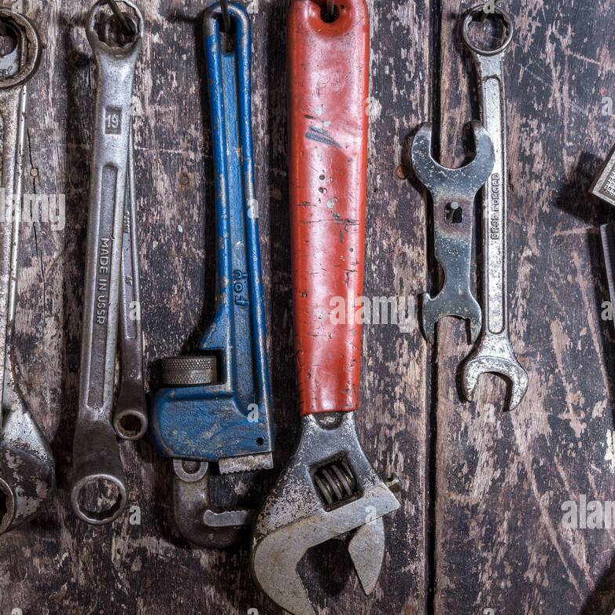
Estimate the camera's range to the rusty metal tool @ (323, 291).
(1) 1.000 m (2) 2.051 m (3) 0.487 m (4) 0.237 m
(3) 0.487 m
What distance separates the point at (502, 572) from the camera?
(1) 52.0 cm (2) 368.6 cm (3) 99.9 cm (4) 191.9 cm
(1) 52.0 cm
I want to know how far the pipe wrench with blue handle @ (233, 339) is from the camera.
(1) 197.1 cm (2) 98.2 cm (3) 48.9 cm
(3) 48.9 cm
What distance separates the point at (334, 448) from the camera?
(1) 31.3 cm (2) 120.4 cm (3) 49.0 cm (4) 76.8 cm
(3) 49.0 cm
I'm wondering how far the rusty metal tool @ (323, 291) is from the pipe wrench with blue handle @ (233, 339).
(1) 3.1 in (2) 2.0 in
(2) 2.0 in
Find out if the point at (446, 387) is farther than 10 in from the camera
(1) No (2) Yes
(2) Yes
